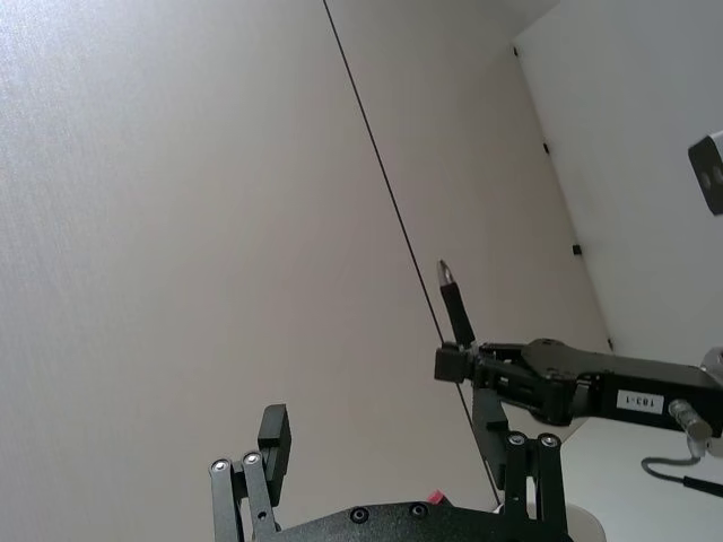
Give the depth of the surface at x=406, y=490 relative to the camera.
~45.9 cm

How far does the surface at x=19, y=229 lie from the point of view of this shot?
~31.7 cm

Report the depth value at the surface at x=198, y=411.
~36.1 cm

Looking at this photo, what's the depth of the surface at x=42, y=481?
~29.2 cm

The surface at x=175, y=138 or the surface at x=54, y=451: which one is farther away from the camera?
the surface at x=175, y=138

